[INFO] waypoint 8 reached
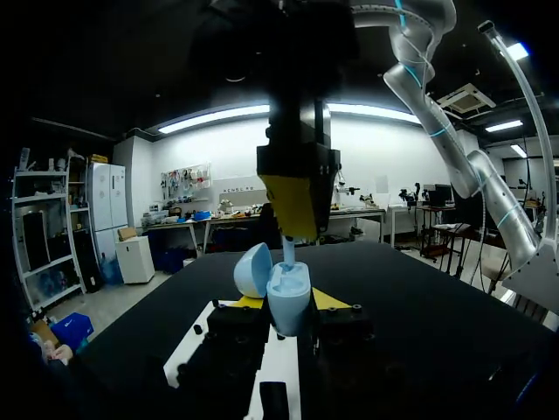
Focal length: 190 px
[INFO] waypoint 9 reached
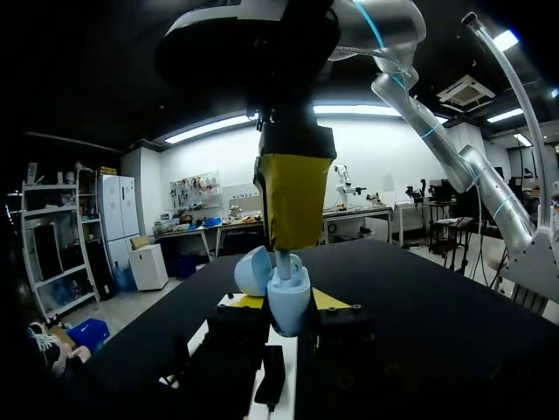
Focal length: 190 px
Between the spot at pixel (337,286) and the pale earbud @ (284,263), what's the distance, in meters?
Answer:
0.32 m
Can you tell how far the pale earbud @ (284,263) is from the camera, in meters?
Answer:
0.09 m
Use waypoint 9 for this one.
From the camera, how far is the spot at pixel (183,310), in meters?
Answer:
0.30 m
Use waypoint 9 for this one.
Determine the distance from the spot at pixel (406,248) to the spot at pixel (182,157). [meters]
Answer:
4.56 m
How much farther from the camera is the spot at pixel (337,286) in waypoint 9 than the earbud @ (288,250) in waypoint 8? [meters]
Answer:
0.25 m
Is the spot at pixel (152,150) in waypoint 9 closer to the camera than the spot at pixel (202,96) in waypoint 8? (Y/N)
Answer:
N
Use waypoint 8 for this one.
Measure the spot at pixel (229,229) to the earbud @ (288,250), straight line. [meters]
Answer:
2.51 m
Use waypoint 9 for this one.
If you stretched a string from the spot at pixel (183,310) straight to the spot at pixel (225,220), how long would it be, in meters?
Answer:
2.83 m
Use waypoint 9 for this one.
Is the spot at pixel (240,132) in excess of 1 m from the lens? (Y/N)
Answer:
Y
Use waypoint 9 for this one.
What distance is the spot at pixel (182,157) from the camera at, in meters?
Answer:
3.14 m
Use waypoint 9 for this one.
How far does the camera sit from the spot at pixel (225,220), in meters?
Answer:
2.98 m
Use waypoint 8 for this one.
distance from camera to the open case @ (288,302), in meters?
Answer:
0.09 m
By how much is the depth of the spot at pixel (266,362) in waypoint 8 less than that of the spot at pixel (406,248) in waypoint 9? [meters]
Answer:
2.52 m
